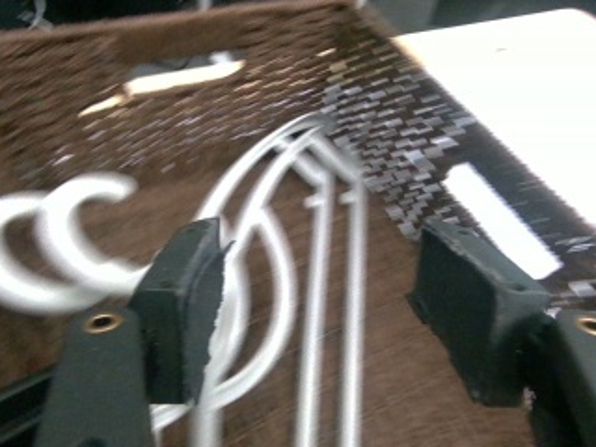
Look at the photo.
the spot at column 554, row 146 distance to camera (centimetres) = 43.4
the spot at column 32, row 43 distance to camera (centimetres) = 22.0
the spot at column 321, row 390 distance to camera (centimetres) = 24.1
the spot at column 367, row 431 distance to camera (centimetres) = 23.1
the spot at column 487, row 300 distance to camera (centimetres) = 7.3
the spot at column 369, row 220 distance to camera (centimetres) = 31.8
